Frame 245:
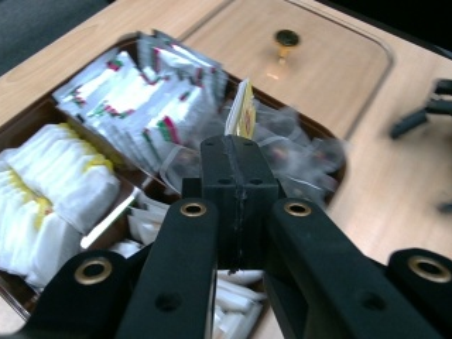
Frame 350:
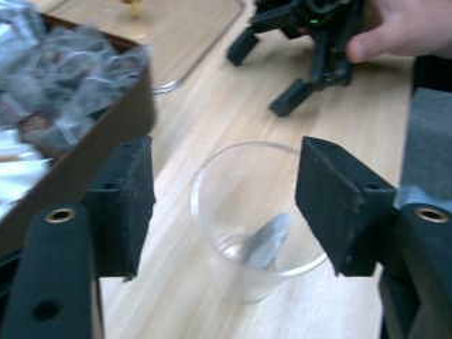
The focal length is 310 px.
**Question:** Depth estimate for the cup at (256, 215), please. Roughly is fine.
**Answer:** It's 21 centimeters away.

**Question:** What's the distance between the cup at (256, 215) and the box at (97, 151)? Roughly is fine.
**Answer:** Just about 12 centimeters.

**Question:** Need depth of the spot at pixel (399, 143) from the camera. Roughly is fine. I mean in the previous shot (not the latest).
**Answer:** The depth is 36 centimeters.

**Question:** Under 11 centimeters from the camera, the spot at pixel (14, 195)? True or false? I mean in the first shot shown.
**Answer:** false

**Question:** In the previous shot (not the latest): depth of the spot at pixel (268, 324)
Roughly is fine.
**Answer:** Its depth is about 25 centimeters.

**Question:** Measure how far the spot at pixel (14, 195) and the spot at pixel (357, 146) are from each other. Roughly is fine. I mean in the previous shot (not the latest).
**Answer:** I'd say 34 centimeters.

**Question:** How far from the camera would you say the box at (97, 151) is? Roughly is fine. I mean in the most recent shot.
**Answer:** I'd estimate 22 centimeters.

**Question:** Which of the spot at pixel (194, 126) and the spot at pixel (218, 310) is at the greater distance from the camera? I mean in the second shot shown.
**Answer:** The spot at pixel (194, 126) is farther.

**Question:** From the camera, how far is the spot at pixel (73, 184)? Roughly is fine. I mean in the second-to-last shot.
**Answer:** The camera is 25 centimeters from the spot at pixel (73, 184).

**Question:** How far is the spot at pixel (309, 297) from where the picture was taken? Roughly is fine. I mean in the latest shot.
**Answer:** About 21 centimeters from the camera.

